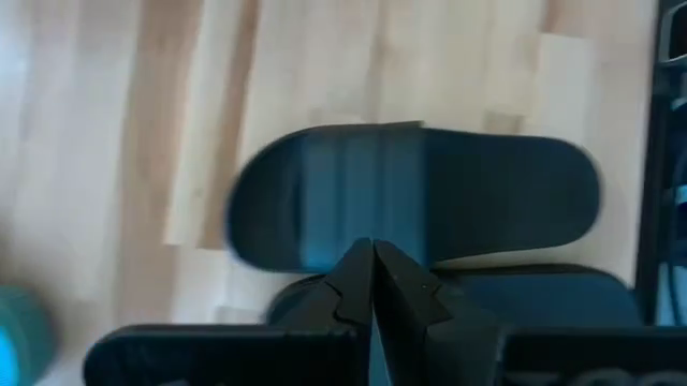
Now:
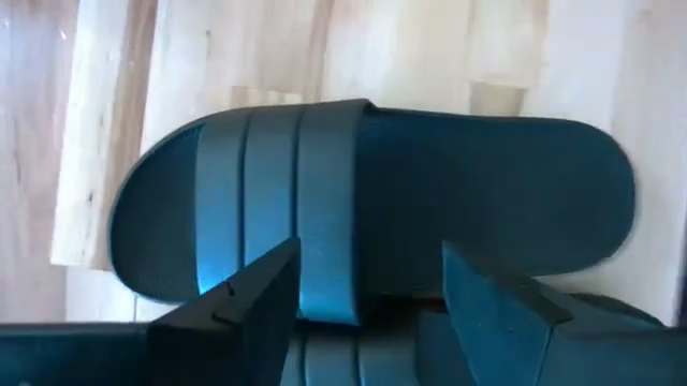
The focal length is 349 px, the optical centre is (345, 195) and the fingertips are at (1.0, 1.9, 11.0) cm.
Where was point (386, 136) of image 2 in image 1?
[435, 146]
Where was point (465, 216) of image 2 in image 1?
[488, 202]
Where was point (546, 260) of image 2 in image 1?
[542, 236]
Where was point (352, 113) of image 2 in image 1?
[418, 132]
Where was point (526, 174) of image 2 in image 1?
[528, 173]
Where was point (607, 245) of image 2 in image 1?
[581, 226]
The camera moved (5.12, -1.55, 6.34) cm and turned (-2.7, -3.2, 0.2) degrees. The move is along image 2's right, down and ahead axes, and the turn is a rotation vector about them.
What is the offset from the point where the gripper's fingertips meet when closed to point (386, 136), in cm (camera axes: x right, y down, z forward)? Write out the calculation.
In image 1: (435, 146)
Lens distortion: small
Without the rotation = (435, 146) rotated by (2.7, 3.2, -0.2) degrees = (457, 128)
Shift in x = 457 - 386 = 71 px
Pixels from centre = 457 - 345 = 112 px
Depth = (focal length * move right - pixels from centre * move ahead) / shift = (349 * 5.12 - 112 * 6.34) / 71 = (1786.88 - 710.08) / 71 = 1076.8 / 71 = 15.2 cm
Right of the camera = (x - centre x) * depth / focal length = (386 - 345) * 15.2 / 349 = 1.8 cm
Down from the camera = (y - centre y) * depth / focal length = (136 - 195) * 15.2 / 349 = -2.6 cm
Offset = (right, down, depth) - fingertips = (1.8, -2.6, 15.2) - (1.0, 1.9, 11.0) = (0.8, -4.5, 4.2) cm
Between the fingers? no
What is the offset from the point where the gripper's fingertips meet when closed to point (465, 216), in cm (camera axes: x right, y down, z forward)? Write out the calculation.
In image 1: (488, 202)
Lens distortion: small
Without the rotation = (488, 202) rotated by (2.7, 3.2, -0.2) degrees = (511, 185)
Shift in x = 511 - 465 = 46 px
Pixels from centre = 511 - 345 = 166 px
Depth = (focal length * move right - pixels from centre * move ahead) / shift = (349 * 5.12 - 166 * 6.34) / 46 = (1786.88 - 1052.44) / 46 = 734.44 / 46 = 16.0 cm
Right of the camera = (x - centre x) * depth / focal length = (465 - 345) * 16.0 / 349 = 5.5 cm
Down from the camera = (y - centre y) * depth / focal length = (216 - 195) * 16.0 / 349 = 1.0 cm
Offset = (right, down, depth) - fingertips = (5.5, 1.0, 16.0) - (1.0, 1.9, 11.0) = (4.5, -0.9, 5.0) cm
Between the fingers? no
